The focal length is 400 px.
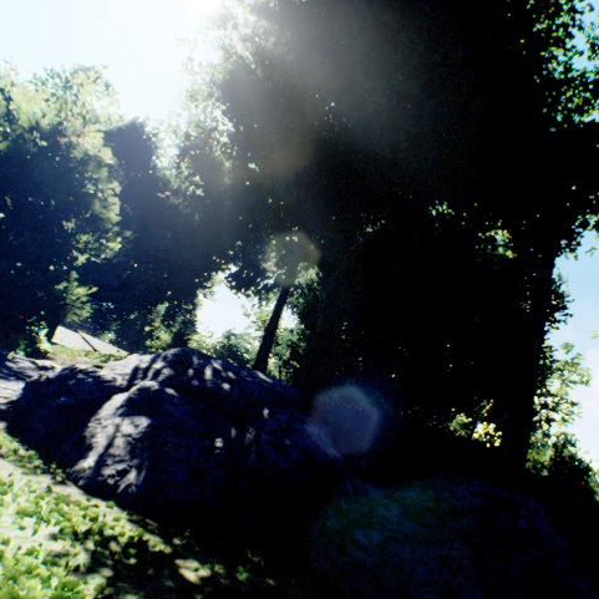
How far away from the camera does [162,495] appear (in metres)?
6.22

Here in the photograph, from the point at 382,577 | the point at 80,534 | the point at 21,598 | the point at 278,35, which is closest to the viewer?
the point at 21,598

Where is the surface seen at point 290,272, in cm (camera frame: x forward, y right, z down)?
(2257, -46, -147)

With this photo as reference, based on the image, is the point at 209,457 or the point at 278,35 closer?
the point at 209,457

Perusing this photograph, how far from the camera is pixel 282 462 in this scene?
261 inches

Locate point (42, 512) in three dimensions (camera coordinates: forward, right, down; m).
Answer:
(4.64, -3.02, 2.52)

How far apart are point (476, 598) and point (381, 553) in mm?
1425

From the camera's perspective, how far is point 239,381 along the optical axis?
30.7ft

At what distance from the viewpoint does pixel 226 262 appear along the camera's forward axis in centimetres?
3139

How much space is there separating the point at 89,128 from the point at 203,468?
545cm

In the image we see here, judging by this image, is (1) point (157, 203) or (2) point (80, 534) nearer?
(2) point (80, 534)

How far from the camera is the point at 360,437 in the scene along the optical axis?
8.33m

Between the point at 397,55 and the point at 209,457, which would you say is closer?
the point at 209,457

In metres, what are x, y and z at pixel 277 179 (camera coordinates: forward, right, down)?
(26.59, -1.41, -7.66)

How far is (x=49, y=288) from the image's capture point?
503cm

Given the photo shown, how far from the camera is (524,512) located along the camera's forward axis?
5.96 meters

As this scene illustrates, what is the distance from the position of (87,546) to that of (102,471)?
2.20 m

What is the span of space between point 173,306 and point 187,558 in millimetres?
41712

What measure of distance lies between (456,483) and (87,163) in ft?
26.1

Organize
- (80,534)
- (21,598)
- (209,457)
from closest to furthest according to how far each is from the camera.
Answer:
1. (21,598)
2. (80,534)
3. (209,457)

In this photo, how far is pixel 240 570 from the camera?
473 cm

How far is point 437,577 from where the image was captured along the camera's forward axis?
5442 mm

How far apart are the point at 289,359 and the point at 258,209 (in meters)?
19.2
